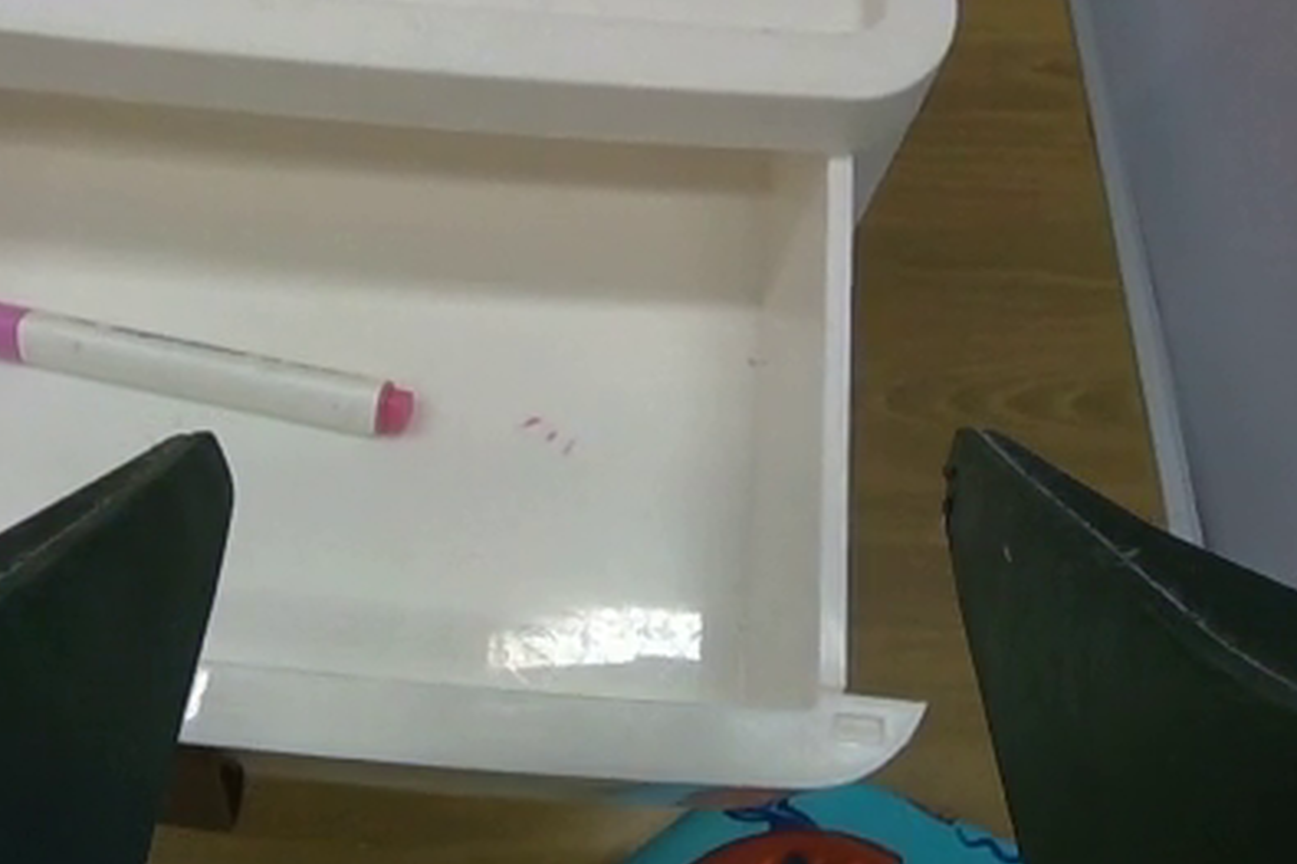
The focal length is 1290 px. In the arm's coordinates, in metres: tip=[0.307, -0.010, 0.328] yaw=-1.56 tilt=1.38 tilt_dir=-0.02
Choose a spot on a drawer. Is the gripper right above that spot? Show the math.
Drawer: at (576, 583)
Going straight down, the gripper lands at: (513, 818)
Gap right in the picture: about 0.009 m
Gap up in the picture: about 0.032 m
Picture right, in the arm's axes = (cos(yaw), sin(yaw)) = (cos(-1.56), sin(-1.56)) = (0.011, -1.000)
Picture up, in the arm's axes = (-sin(yaw), cos(yaw)) = (1.000, 0.011)
Move = gap right * picture right + gap up * picture up = 0.009 * (0.011, -1.000) + 0.032 * (1.000, 0.011) = (0.032, -0.009) m
New position = tip + move = (0.307, -0.010) + (0.032, -0.009) = (0.339, -0.019) m
Length of the move = sqrt(0.032^2 + (-0.009)^2) = 0.033 m
Lined up (within 0.02 m)? 0.033 >= 0.02, so no
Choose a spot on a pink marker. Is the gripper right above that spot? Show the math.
Pink marker: at (349, 402)
Going straight down, the gripper lands at: (513, 818)
Gap right in the picture: about -0.044 m
Gap up in the picture: about 0.070 m
Picture right, in the arm's axes = (cos(yaw), sin(yaw)) = (cos(-1.56), sin(-1.56)) = (0.011, -1.000)
Picture up, in the arm's axes = (-sin(yaw), cos(yaw)) = (1.000, 0.011)
Move = gap right * picture right + gap up * picture up = -0.044 * (0.011, -1.000) + 0.070 * (1.000, 0.011) = (0.070, 0.045) m
New position = tip + move = (0.307, -0.010) + (0.070, 0.045) = (0.377, 0.035) m
Length of the move = sqrt(0.070^2 + 0.045^2) = 0.083 m
Lined up (within 0.02 m)? 0.083 >= 0.02, so no
